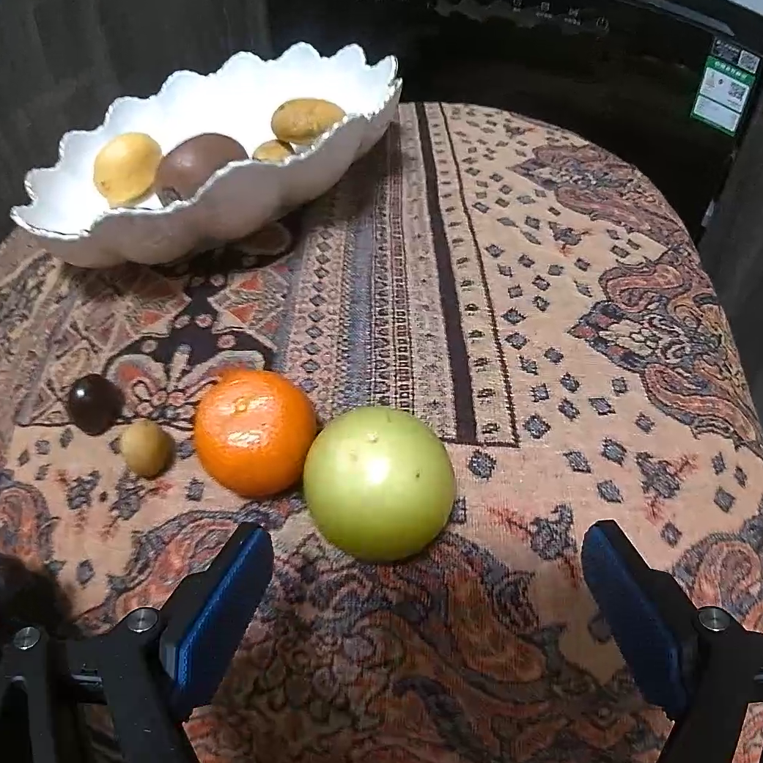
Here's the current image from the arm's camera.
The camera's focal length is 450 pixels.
1. If only the left half of the picture were kept, would the part of the white scalloped bowl near [67, 215] be cropped out?
No.
2. If I flick the white scalloped bowl near [67, 215] sideways toward whichever left-or-right border of the image is closest, does it go left or right?
Left.
